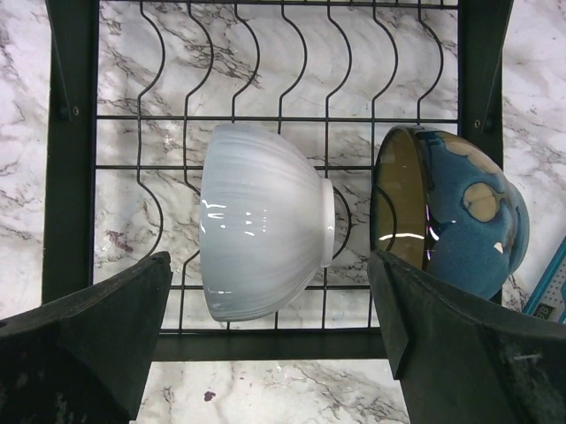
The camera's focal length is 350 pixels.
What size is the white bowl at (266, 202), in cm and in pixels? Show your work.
Physical span ~ 9.8 cm
Edges: (267, 131), (267, 314)
Apparent span = 314 - 131 = 183 px
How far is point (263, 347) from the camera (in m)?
0.232
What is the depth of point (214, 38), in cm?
28.4
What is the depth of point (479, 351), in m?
0.068
